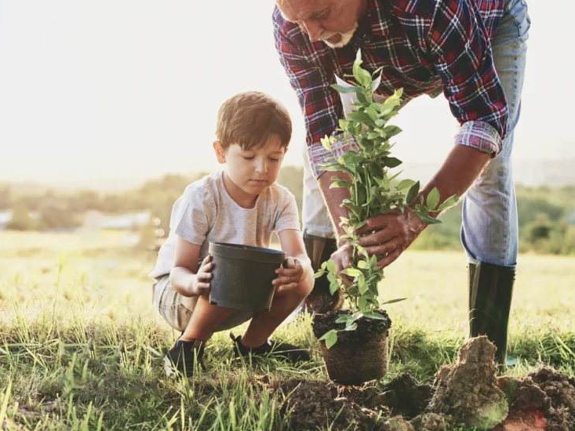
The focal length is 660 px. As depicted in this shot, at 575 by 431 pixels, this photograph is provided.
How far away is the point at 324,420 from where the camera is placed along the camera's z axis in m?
2.16

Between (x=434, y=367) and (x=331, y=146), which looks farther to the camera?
(x=434, y=367)

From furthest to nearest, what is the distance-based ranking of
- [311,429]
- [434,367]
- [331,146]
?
[434,367], [331,146], [311,429]

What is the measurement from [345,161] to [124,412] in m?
1.11

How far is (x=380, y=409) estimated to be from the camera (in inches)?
93.8

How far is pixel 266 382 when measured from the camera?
2.50 m

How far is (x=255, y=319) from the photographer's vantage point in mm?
2787

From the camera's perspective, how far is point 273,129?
2575 millimetres

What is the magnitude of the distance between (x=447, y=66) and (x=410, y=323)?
1.45m

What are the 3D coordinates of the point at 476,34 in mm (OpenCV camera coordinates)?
(703, -675, 2446)

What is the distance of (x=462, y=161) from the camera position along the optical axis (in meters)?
2.39

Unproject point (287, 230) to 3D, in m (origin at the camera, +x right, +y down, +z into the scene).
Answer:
(0.00, 0.07, 2.82)

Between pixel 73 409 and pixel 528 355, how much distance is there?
7.68 ft

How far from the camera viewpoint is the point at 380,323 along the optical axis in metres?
2.43

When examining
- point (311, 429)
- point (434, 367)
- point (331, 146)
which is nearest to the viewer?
point (311, 429)

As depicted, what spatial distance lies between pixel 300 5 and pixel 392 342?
5.48 ft

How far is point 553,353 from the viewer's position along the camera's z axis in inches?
132

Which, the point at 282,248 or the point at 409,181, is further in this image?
the point at 282,248

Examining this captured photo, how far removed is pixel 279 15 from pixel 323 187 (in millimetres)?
807

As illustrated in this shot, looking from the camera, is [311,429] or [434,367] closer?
[311,429]

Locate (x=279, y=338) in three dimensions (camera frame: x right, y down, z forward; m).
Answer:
(-0.04, 0.59, 3.17)

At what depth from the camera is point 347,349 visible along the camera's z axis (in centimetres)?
236

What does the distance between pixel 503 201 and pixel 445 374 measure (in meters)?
1.03
